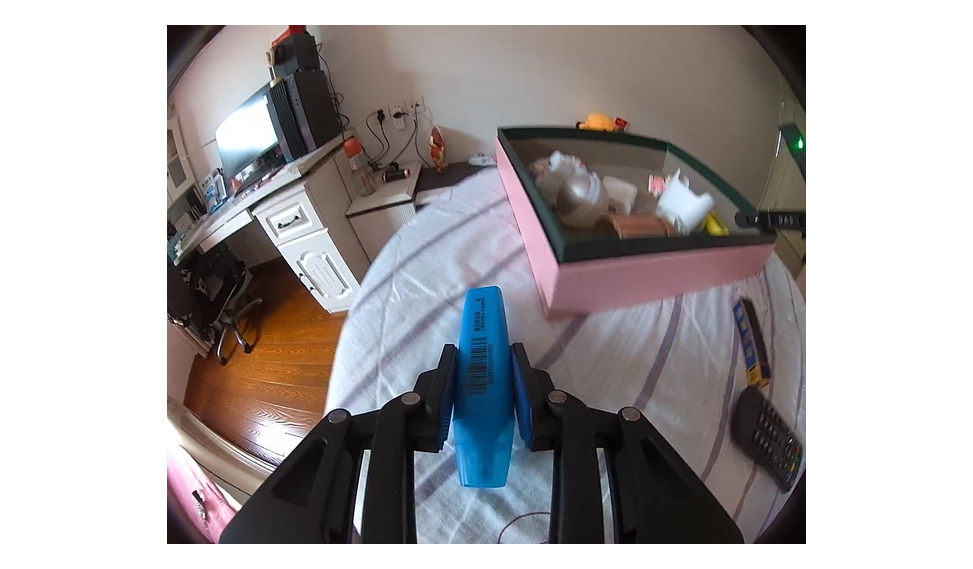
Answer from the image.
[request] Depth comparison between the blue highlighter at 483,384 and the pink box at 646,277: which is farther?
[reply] The pink box
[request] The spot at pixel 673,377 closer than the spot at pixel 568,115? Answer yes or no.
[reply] Yes
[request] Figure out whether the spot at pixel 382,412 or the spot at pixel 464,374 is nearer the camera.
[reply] The spot at pixel 382,412
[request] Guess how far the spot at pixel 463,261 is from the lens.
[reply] Around 7.3 in
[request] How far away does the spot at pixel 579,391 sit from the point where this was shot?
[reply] Around 4.5 in
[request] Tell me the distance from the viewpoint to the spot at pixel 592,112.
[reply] Around 37.6 in
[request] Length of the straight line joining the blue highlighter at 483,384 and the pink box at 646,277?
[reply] Around 4.5 in
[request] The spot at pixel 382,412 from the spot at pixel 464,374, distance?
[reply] Around 1.6 in
